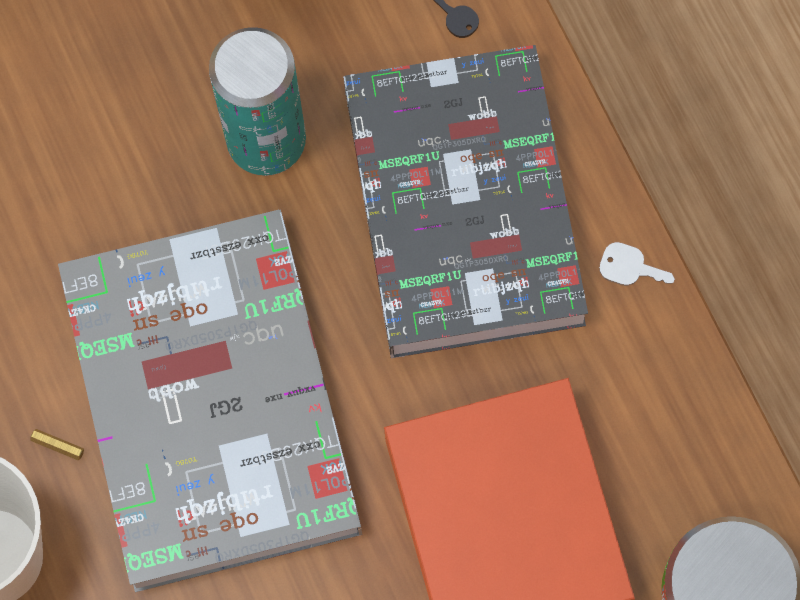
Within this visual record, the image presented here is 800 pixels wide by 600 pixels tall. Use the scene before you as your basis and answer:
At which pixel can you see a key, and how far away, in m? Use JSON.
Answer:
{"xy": [459, 19], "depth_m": 1.715}

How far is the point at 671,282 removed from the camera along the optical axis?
1660 millimetres

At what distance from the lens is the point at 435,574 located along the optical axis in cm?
157.0

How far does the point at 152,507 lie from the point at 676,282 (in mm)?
370

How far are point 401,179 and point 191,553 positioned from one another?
0.913 feet

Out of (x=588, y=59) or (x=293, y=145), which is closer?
(x=293, y=145)

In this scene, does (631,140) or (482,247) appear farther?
(631,140)

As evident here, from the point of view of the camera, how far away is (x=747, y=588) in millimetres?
1569

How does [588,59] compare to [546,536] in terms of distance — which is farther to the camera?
[588,59]

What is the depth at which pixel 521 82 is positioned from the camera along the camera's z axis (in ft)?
5.490

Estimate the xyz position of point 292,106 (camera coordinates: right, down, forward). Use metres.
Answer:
(-0.068, -0.122, 1.602)

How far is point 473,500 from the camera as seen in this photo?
62.31 inches

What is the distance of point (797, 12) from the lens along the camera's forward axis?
2.393 meters

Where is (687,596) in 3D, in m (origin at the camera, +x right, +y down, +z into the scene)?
(0.177, 0.183, 1.568)

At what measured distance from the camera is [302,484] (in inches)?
63.05

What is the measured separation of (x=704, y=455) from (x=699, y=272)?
708mm

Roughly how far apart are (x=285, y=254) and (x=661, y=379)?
25.6 centimetres

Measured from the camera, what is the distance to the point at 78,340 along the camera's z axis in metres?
1.632
